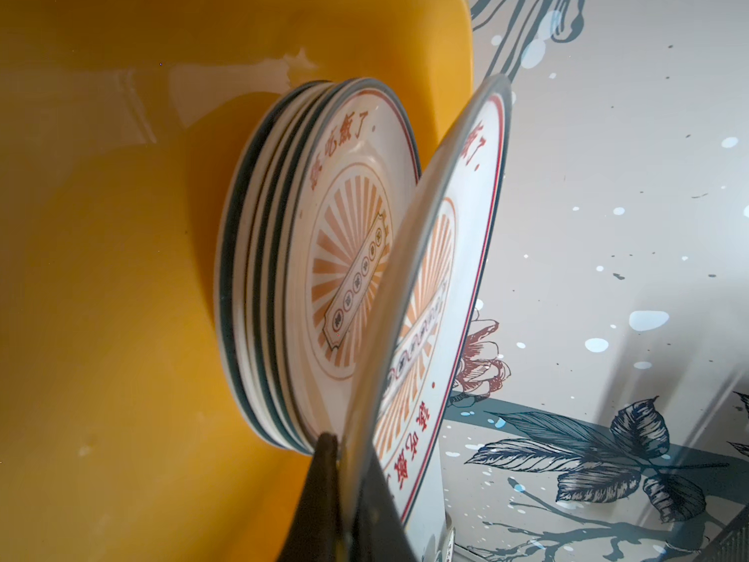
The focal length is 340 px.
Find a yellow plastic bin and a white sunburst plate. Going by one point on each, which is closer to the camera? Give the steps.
Yellow plastic bin: at (69, 93), depth ≈ 8.8 cm
White sunburst plate: at (351, 187), depth ≈ 16.2 cm
Compare the depths: 8.8 < 16.2
Closer to the camera: yellow plastic bin
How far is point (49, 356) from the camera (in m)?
0.09
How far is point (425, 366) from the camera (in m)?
0.18
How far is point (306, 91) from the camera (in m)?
0.13
